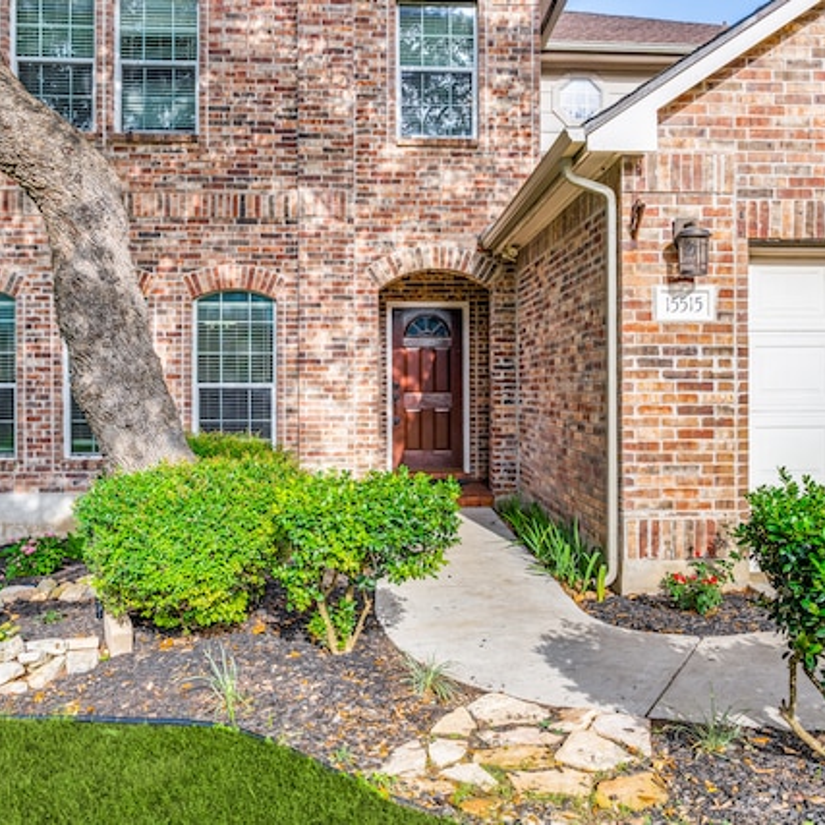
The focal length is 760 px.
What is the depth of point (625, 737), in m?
3.359
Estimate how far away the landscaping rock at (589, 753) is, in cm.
315.3
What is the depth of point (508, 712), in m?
3.598
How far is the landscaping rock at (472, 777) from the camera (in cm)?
301.9
